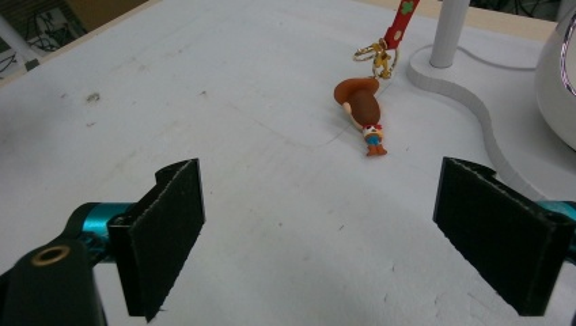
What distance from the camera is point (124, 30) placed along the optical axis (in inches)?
19.07

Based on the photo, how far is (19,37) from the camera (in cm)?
167.7

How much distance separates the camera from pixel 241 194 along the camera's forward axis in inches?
9.44

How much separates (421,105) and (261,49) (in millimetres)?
207

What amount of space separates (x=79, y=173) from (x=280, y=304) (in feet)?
0.793

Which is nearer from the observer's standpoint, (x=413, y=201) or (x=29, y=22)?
(x=413, y=201)

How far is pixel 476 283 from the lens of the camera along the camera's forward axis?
172 millimetres

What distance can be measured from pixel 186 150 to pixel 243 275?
13.9 centimetres

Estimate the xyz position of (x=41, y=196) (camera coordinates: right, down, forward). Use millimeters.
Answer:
(-236, 32, 281)

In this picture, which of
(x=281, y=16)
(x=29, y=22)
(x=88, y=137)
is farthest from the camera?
(x=29, y=22)

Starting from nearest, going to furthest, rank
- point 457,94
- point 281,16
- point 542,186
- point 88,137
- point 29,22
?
point 542,186
point 457,94
point 88,137
point 281,16
point 29,22

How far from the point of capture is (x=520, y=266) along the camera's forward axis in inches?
2.69

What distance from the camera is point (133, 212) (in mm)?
69

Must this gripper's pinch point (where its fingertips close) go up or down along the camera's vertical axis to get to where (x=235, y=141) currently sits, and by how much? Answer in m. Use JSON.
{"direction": "up", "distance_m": 0.026}

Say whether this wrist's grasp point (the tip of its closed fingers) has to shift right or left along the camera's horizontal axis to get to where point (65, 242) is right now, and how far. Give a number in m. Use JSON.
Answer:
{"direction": "left", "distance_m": 0.055}

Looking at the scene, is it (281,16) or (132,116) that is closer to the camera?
(132,116)

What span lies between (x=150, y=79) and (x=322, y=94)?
227mm

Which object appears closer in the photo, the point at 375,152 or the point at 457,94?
the point at 375,152

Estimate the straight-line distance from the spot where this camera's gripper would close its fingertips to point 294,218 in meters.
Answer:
0.112

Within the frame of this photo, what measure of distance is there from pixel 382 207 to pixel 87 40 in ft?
1.929

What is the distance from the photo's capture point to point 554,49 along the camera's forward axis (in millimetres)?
179

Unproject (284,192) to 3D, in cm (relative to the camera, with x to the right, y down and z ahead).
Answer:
(-0.2, 2.3, 23.4)

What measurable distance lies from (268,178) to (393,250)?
0.359 feet

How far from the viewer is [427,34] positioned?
0.332 m

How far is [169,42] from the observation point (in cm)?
42.8

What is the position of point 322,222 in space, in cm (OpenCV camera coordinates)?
(2.5, 4.3, 21.3)

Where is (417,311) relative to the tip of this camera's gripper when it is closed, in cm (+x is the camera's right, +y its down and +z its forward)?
(6.6, 7.9, 5.6)
